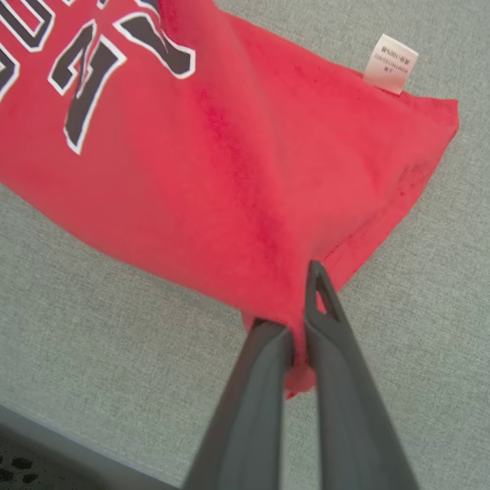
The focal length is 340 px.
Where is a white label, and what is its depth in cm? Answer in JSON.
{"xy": [388, 67], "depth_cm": 20.7}
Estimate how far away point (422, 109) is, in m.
0.218
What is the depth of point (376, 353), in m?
0.206
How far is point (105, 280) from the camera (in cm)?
20.2
